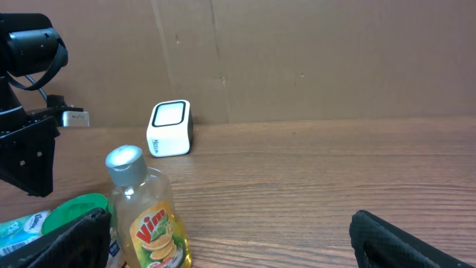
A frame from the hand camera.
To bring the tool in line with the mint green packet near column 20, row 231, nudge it left.
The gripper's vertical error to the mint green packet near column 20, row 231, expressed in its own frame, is 19 centimetres down.
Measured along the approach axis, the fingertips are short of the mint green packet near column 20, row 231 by 17 centimetres.
